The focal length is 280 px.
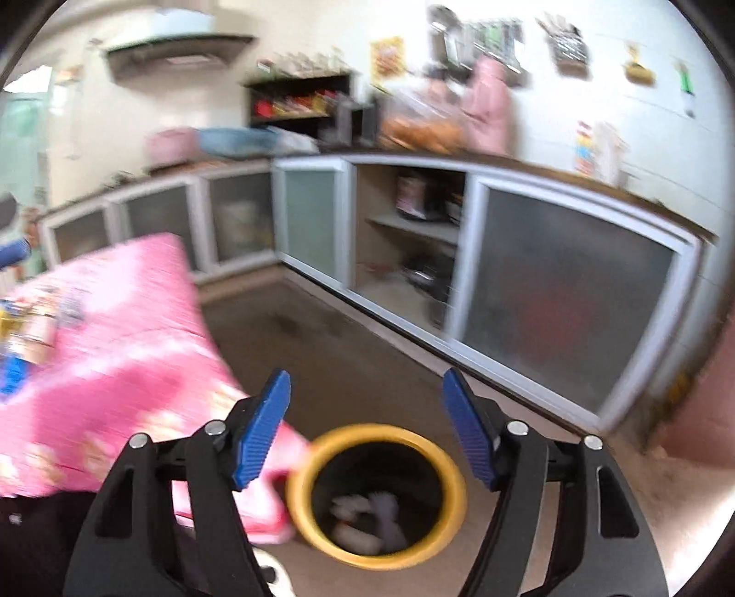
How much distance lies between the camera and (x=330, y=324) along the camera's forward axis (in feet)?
4.18

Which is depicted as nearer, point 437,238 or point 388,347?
point 437,238

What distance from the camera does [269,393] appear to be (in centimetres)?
9.3

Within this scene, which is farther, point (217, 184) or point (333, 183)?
point (217, 184)

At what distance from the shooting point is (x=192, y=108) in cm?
130.0

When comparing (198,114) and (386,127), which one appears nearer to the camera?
(386,127)

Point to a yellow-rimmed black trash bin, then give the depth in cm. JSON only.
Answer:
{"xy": [453, 482], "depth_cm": 38.4}

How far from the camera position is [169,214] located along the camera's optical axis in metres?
1.10

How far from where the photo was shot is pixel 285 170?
1.33 metres

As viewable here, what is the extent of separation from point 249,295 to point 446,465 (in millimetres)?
1376

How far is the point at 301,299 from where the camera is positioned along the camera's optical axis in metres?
1.46

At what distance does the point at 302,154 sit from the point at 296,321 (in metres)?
0.79

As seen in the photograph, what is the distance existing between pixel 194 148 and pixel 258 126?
57.2 cm

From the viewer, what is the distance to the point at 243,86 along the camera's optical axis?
4.720 ft

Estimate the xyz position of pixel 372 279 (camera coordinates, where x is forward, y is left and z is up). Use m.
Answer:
(1.313, -0.017, 0.085)

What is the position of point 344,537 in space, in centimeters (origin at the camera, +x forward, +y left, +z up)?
(42.5, 5.0, -49.5)

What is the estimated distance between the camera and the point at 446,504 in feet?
1.16

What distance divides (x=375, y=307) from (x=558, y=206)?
0.80 m
